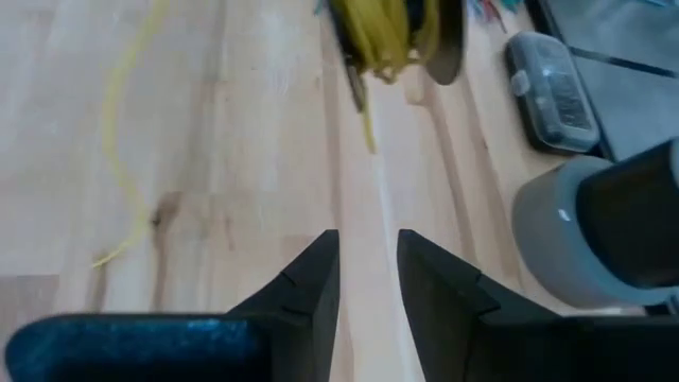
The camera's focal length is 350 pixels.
The hand is nearer to either the yellow coil located at (376, 17) or the black round spool located at (628, 195), and that one is the yellow coil.
